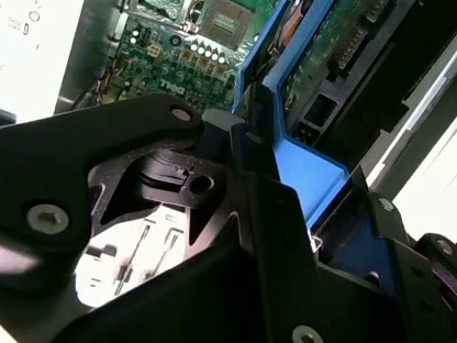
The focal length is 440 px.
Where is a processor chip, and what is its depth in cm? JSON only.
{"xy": [227, 20], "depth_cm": 41.6}
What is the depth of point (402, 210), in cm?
56.9
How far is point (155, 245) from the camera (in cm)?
57.0
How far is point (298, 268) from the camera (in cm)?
7.8
